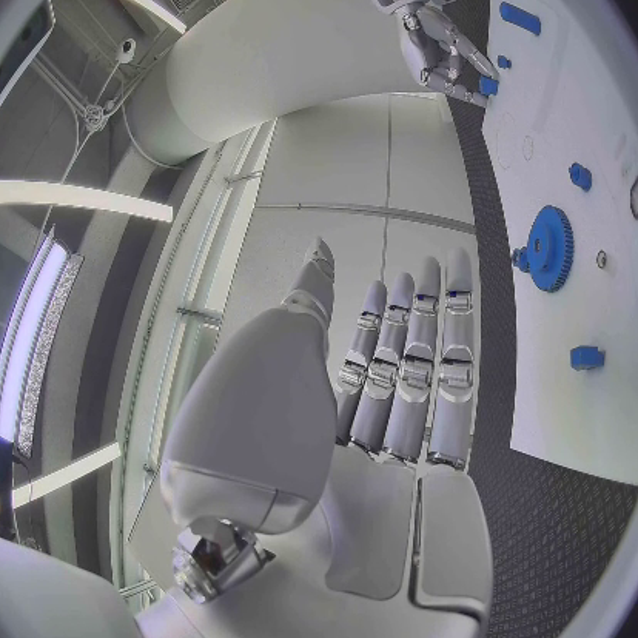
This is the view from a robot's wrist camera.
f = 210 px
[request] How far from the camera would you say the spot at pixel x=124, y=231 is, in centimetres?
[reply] 142.0 cm
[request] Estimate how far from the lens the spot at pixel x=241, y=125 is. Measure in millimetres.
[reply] 1309 mm
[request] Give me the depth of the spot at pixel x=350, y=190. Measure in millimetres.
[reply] 1106 mm
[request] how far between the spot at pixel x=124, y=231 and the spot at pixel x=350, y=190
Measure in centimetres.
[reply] 209.5 cm
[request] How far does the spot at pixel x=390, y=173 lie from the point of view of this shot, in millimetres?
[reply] 1052 mm
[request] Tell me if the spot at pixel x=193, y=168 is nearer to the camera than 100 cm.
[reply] nope
